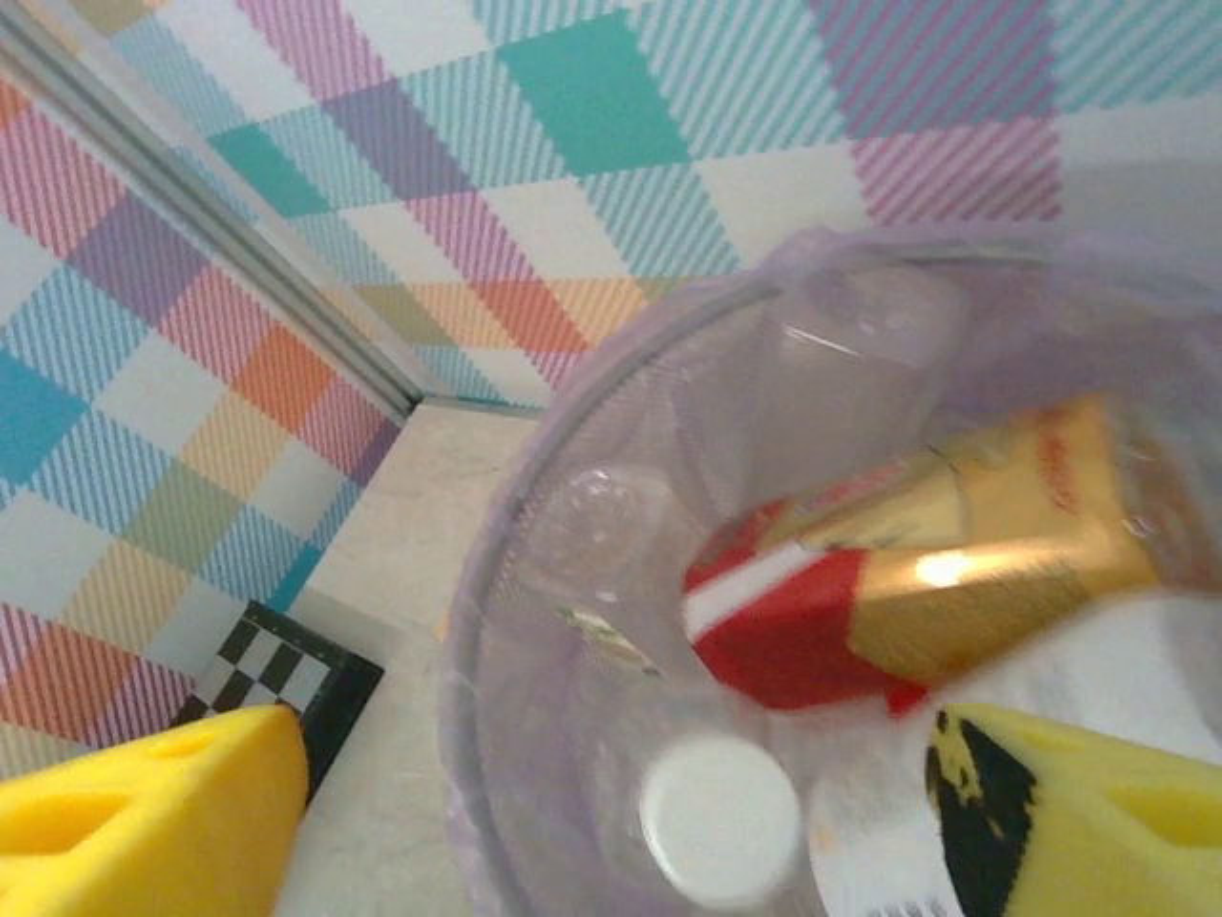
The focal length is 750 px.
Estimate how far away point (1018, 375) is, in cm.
28.2
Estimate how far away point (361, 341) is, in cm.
83.1
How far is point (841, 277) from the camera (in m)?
0.28
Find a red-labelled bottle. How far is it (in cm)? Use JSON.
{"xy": [841, 612], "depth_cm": 21.0}
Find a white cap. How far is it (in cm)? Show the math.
Location: (720, 822)
Endpoints: (656, 864), (785, 778)
Span in the image = √((785 - 656)² + (864 - 778)²) = 155 px
Actual span ≈ 3.2 cm
Depth = focal length × actual span / span in the image = 750 × 3.2 / 155 = 15.5 cm
